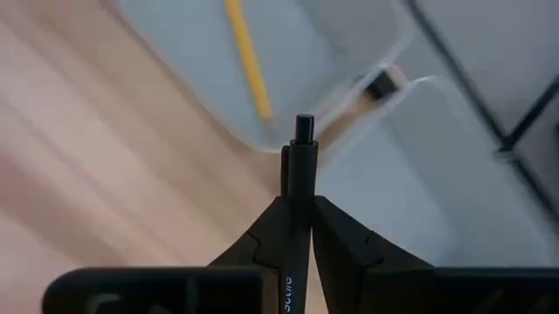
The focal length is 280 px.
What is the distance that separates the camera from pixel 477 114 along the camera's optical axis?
4.528 ft

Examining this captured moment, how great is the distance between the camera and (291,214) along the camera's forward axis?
9.5 cm

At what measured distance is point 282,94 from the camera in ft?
0.793

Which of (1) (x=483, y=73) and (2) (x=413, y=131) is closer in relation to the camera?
(2) (x=413, y=131)

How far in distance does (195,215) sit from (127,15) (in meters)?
0.161

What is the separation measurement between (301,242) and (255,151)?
0.486ft

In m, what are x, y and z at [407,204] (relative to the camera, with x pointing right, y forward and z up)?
(0.128, 0.277, -0.045)

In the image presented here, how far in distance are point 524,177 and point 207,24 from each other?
1.836 metres

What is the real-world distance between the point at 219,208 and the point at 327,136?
0.367ft

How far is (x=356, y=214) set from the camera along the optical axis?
0.262 metres

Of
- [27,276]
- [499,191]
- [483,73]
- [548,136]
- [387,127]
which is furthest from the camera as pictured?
[548,136]

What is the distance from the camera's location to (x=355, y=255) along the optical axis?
2.54 inches

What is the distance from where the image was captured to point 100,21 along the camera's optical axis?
0.684ft

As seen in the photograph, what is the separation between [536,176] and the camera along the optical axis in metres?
1.483

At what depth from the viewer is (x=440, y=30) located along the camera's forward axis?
1.330 meters

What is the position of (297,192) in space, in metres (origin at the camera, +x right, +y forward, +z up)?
(0.007, 0.096, -0.011)

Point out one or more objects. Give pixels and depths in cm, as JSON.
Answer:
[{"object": "yellow pencil", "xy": [249, 61], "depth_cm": 23.3}, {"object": "dark pen", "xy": [297, 187], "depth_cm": 9.6}]

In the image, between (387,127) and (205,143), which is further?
(387,127)
